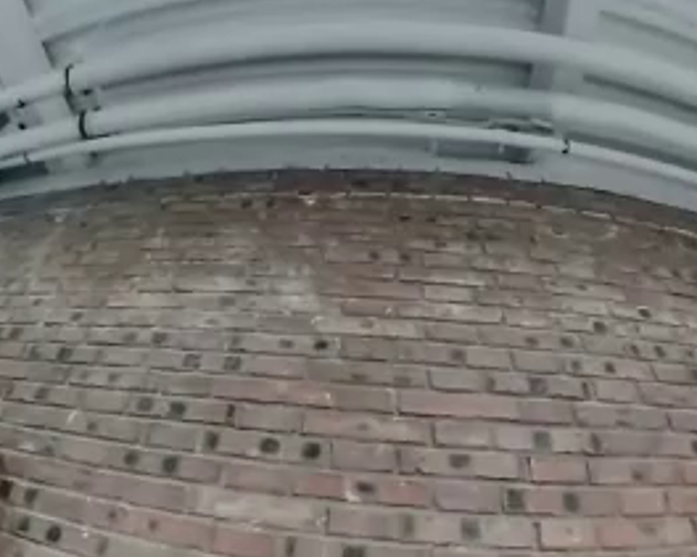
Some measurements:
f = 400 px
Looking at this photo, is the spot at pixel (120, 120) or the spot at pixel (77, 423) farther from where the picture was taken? The spot at pixel (120, 120)
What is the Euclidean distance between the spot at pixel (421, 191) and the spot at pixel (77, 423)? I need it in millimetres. Approx. 1112 millimetres
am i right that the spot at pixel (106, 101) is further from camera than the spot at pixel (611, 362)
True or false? True
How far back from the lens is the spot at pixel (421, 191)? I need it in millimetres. Approx. 1254 millimetres
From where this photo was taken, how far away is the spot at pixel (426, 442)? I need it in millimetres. Approx. 685 millimetres
